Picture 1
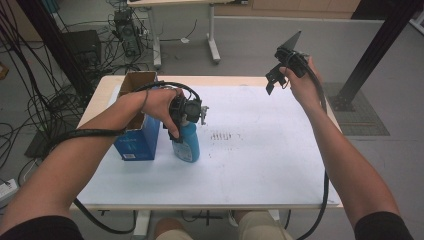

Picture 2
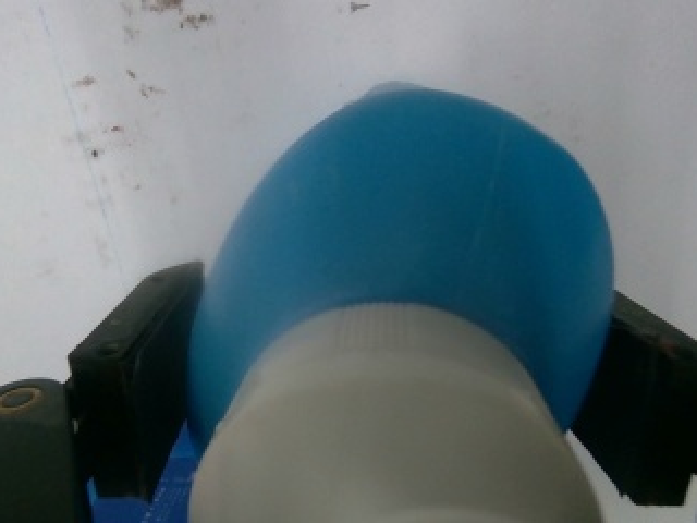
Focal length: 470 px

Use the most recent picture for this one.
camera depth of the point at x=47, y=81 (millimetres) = 200
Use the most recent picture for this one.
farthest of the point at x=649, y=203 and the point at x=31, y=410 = point at x=649, y=203
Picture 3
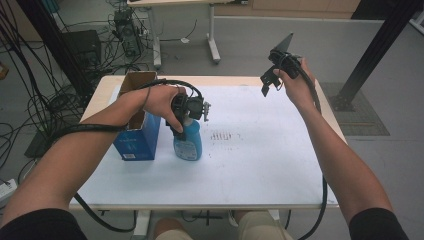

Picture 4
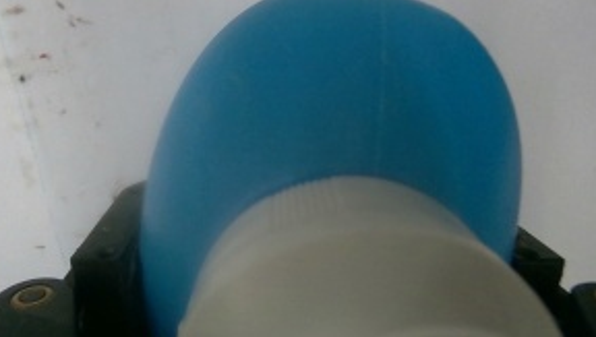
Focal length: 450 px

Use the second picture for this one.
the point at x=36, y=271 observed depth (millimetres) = 232
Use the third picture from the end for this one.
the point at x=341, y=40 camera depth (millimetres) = 189
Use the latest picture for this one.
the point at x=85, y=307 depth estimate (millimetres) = 82
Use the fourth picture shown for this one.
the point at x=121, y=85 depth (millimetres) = 205
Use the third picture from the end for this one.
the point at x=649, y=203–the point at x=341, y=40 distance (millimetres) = 146
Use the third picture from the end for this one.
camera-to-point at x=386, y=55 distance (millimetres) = 190
